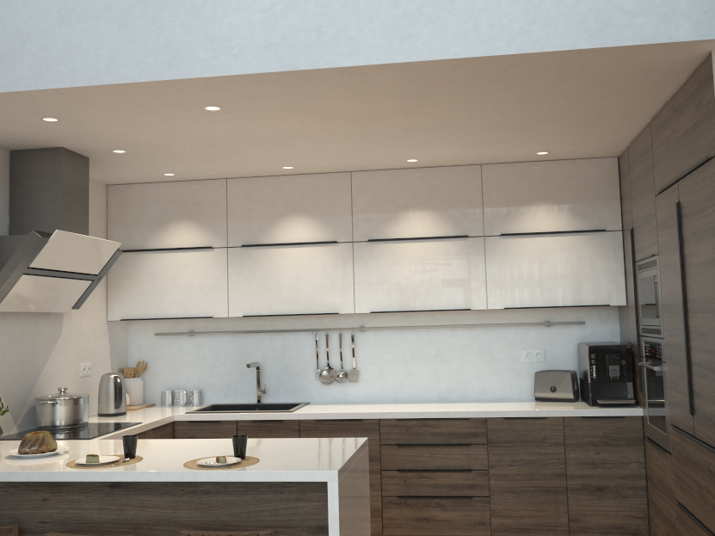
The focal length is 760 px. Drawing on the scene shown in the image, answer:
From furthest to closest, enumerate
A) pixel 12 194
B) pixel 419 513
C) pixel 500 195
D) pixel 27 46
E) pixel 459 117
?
pixel 500 195
pixel 419 513
pixel 12 194
pixel 459 117
pixel 27 46

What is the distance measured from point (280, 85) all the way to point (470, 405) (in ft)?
8.37

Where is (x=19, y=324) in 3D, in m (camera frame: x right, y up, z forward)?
(-1.88, -0.31, 4.28)

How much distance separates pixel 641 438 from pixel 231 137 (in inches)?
114

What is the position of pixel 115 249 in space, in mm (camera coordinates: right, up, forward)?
(-1454, 115, 4615)

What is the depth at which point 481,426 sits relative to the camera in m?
4.58

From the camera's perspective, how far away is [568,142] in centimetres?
438

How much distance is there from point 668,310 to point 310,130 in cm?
201

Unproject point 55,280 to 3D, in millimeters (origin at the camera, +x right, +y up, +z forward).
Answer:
(-1675, -71, 4264)

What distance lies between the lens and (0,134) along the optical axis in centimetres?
389

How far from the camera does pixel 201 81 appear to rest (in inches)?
123

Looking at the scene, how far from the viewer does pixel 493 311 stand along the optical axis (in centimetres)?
518

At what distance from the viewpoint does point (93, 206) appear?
5.14 m

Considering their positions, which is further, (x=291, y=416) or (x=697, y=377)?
(x=291, y=416)

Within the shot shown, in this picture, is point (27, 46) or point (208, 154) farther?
point (208, 154)

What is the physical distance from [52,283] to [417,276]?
219 centimetres

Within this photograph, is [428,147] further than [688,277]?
Yes

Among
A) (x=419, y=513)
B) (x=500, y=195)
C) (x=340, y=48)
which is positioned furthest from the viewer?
(x=500, y=195)

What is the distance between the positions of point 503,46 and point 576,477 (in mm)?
2710

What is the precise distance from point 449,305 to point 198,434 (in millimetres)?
1789

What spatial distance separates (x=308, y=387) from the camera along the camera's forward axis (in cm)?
535

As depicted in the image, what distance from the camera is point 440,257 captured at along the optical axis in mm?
4947

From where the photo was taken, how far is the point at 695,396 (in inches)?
131
